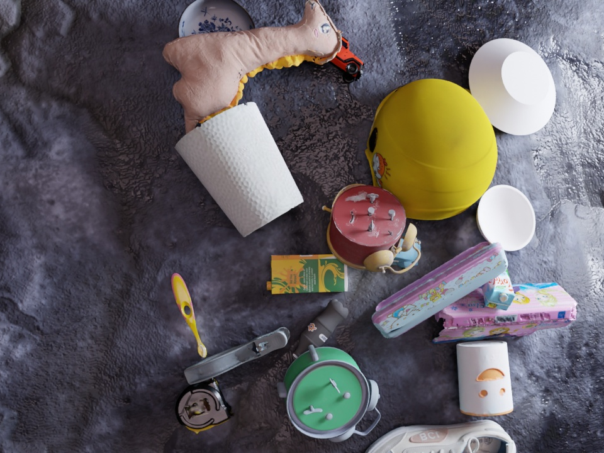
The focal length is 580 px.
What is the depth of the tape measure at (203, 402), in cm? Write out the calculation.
Opposite edges: (177, 418), (223, 395)
Actual span ≈ 7.6 cm
Apparent span = √((223 - 177)² + (418 - 395)²) = 51 px
Depth = focal length × actual span / apparent span = 580 × 7.6 / 51 = 86.4 cm
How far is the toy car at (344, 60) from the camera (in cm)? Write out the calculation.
Opposite edges: (342, 37), (348, 83)
Actual span ≈ 7.4 cm
Apparent span = √((348 - 342)² + (83 - 37)²) = 46 px
Depth = focal length × actual span / apparent span = 580 × 7.4 / 46 = 93.3 cm
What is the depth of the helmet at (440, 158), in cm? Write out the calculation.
Opposite edges: (431, 78), (431, 220)
Actual span ≈ 22.2 cm
Apparent span = 220 - 78 = 142 px
Depth = focal length × actual span / apparent span = 580 × 22.2 / 142 = 90.7 cm
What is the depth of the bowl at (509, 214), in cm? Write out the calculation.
Opposite edges: (506, 185), (506, 251)
Actual span ≈ 11.0 cm
Apparent span = 251 - 185 = 66 px
Depth = focal length × actual span / apparent span = 580 × 11.0 / 66 = 96.7 cm
